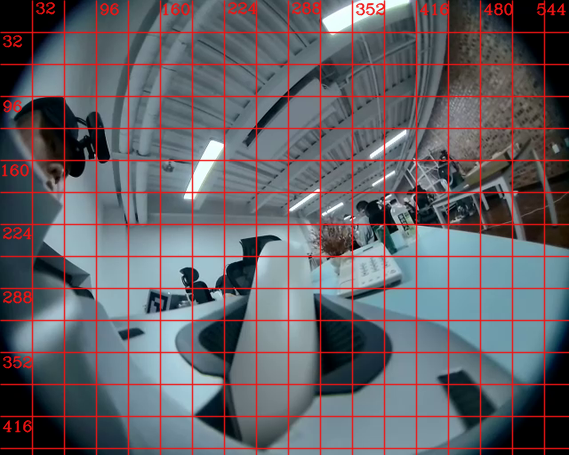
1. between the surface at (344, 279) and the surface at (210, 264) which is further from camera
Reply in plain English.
The surface at (210, 264) lies farther out.
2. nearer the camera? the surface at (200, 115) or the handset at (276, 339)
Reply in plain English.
That would be the handset at (276, 339).
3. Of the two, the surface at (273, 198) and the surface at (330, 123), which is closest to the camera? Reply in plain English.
Going with the surface at (330, 123).
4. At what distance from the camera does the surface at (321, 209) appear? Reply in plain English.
5.52 meters.
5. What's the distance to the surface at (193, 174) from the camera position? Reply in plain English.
I'd say 1.58 meters.
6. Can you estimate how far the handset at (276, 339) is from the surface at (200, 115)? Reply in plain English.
They're about 2.53 meters apart.
